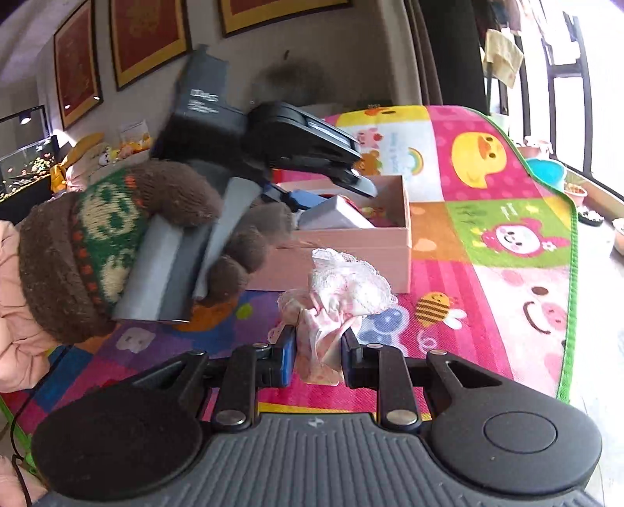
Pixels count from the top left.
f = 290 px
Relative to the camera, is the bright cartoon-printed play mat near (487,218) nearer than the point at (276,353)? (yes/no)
No
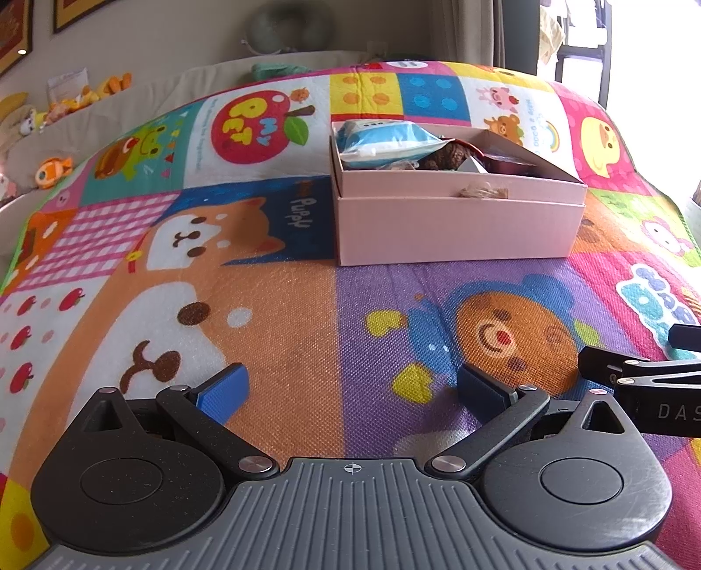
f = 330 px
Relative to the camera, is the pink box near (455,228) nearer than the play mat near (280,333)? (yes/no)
No
